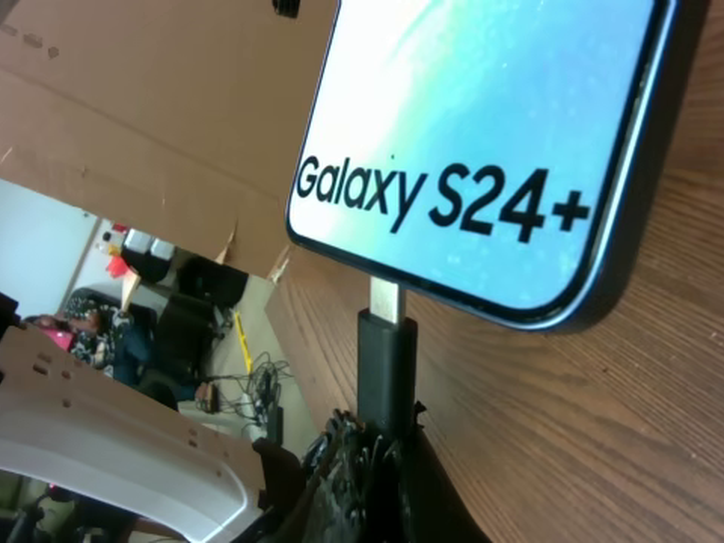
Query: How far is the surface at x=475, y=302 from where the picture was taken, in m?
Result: Approximately 0.061 m
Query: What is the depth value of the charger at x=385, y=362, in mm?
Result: Approximately 89 mm
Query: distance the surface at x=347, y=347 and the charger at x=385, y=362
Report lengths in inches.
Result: Approximately 22.0 in
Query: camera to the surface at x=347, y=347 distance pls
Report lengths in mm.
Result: Approximately 641 mm
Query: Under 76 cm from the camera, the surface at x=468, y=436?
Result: Yes
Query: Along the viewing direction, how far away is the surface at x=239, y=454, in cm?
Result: Approximately 36.9 cm
